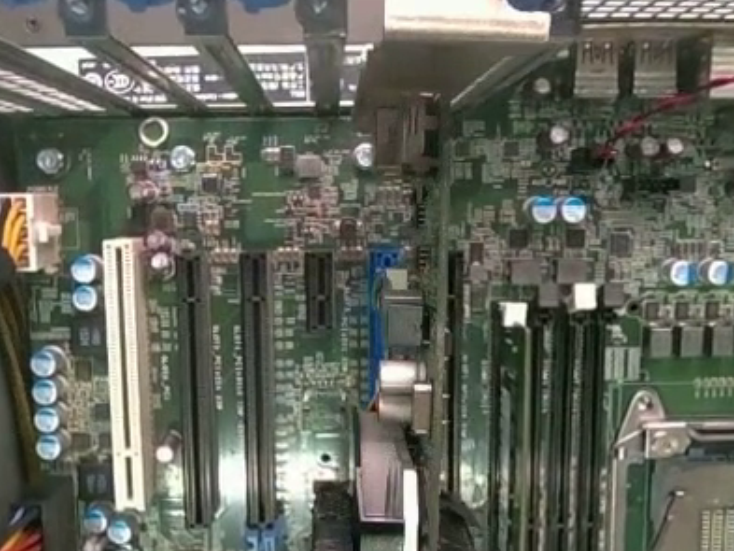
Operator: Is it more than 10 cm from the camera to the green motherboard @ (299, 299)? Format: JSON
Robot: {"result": true}
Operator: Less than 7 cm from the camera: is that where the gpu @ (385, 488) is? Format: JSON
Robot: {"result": false}
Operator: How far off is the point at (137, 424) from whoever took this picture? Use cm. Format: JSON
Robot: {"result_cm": 22.8}
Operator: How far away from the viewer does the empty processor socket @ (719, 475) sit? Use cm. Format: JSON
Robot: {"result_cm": 24.9}
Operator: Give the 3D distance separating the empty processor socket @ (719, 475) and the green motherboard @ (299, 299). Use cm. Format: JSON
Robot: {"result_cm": 15.4}
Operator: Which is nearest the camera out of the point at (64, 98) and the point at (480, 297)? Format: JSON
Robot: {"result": "point at (64, 98)"}
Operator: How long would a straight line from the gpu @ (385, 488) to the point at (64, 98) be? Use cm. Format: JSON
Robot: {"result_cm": 13.2}
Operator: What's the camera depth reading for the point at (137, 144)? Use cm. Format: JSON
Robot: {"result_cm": 23.2}
